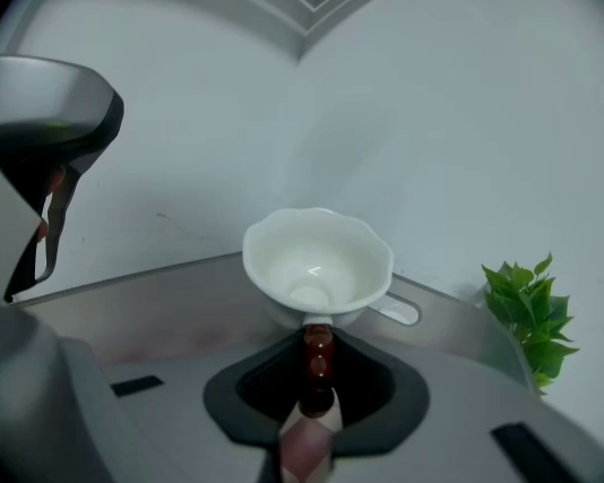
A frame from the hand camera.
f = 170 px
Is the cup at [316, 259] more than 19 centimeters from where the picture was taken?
No.
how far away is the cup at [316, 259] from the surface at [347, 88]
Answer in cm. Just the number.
55.6
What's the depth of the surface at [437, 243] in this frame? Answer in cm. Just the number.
30.5
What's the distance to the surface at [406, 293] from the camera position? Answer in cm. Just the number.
15.8
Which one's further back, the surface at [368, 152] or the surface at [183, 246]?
surface at [183, 246]
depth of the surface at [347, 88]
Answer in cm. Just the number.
40.1
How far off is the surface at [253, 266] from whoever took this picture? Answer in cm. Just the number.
12.2
